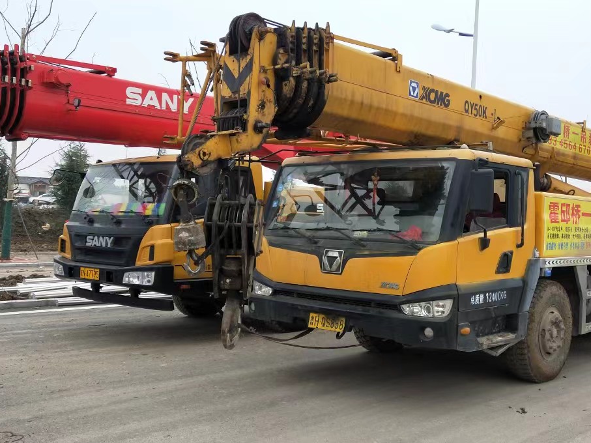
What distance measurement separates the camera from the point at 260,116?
5414 mm

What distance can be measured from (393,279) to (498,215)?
4.18 feet

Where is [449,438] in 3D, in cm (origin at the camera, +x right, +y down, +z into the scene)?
(113, 159, 459)

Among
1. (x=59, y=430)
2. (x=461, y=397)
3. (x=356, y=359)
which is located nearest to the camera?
(x=59, y=430)

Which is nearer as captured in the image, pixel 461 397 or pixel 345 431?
pixel 345 431

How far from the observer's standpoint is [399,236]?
17.3 feet

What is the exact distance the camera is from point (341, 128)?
6044 millimetres

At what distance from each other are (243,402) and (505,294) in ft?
8.07

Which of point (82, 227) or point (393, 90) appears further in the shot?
point (82, 227)

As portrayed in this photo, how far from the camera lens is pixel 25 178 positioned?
60.3 meters

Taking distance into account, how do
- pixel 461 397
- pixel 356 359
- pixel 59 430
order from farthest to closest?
1. pixel 356 359
2. pixel 461 397
3. pixel 59 430

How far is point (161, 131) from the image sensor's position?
9177 mm

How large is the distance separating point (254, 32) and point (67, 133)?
4.08 m

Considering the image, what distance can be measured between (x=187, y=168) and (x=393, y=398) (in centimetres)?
276

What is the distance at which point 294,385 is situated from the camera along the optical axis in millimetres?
6013

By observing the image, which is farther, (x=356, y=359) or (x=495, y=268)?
(x=356, y=359)

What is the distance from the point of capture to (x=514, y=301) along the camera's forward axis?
5587 millimetres

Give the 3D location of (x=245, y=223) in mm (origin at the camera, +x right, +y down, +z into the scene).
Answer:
(-458, 15, 5857)

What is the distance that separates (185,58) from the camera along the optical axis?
6455 millimetres

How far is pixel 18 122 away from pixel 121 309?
383 centimetres

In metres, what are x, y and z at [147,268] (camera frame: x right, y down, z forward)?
(-1.77, 0.56, 7.73)

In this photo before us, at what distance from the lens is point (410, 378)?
20.8 ft

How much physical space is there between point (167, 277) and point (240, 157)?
2.67 meters
